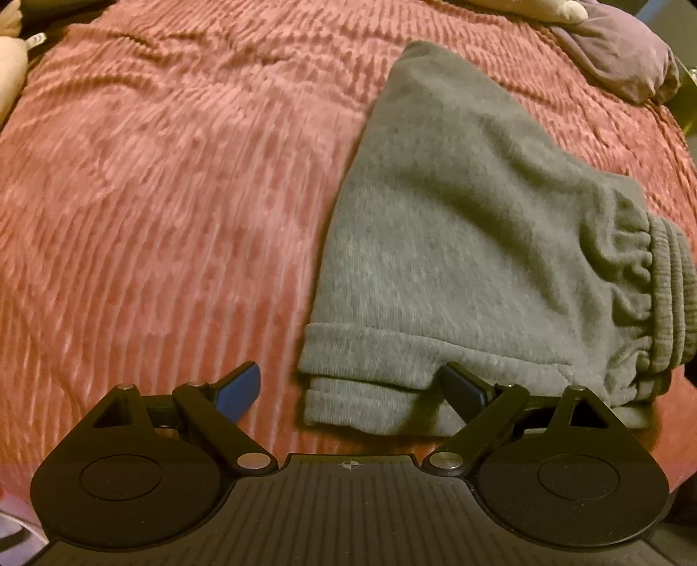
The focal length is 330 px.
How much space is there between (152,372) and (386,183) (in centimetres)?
18.1

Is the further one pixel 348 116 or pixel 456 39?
pixel 456 39

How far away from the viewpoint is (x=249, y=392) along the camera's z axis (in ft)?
0.395

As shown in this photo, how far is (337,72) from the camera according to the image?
0.260 meters

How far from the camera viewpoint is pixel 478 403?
0.102 metres

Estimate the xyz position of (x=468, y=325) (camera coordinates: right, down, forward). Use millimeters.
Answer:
(61, 19, 158)

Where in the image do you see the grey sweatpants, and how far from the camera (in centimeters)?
[458,227], 17.9 centimeters

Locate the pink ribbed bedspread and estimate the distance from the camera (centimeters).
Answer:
(153, 196), 19.6 centimeters

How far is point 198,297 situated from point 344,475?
0.523 ft

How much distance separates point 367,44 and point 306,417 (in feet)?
1.169

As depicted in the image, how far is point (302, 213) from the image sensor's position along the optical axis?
214 millimetres

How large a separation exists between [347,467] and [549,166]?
0.234 metres

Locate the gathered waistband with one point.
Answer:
(667, 296)

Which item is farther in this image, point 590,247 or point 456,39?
point 456,39

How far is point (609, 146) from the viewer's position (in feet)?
1.072

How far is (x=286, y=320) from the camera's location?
190mm

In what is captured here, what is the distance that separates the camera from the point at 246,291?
19.1 centimetres

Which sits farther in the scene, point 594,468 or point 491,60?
point 491,60

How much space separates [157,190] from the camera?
0.198 m

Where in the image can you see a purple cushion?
[627, 57]

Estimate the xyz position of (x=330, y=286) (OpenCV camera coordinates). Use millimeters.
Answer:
(-10, -1, 172)
